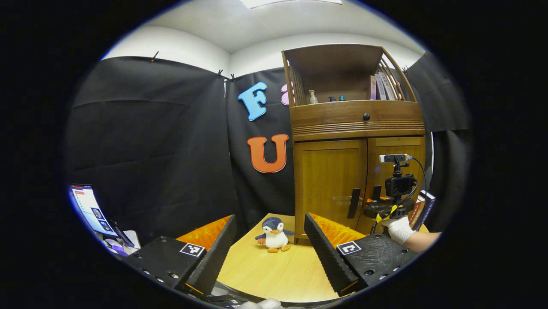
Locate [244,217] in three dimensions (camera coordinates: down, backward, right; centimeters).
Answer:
(60.2, -106.9, -24.2)

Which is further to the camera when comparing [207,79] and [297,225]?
[207,79]

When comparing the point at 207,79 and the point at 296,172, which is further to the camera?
the point at 207,79

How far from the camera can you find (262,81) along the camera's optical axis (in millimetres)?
968

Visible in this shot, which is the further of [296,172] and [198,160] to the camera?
[198,160]

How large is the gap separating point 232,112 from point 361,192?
105.3cm

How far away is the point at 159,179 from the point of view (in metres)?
0.58

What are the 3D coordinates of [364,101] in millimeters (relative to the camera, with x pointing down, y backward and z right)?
(-231, -382, 339)

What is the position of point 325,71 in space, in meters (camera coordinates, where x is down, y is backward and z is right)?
(-0.609, -0.663, 0.336)

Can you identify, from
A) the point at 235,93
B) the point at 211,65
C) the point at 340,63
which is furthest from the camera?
the point at 211,65

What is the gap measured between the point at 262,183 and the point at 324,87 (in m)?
0.90

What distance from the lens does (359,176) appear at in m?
0.42

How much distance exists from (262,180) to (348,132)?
0.76 metres

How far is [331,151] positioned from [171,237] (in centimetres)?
104.8

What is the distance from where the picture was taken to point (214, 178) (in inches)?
35.03

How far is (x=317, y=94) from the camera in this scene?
0.76 metres

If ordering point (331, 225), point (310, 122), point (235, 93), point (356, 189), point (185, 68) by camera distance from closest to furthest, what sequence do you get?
point (331, 225) → point (356, 189) → point (310, 122) → point (185, 68) → point (235, 93)

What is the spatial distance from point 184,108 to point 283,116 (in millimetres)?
704

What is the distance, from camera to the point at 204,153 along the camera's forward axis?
2.787 ft

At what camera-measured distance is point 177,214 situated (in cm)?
63.0

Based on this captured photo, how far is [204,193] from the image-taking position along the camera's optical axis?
2.675 feet

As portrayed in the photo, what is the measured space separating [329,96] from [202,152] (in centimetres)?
92.8

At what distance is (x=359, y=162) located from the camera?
0.41 m
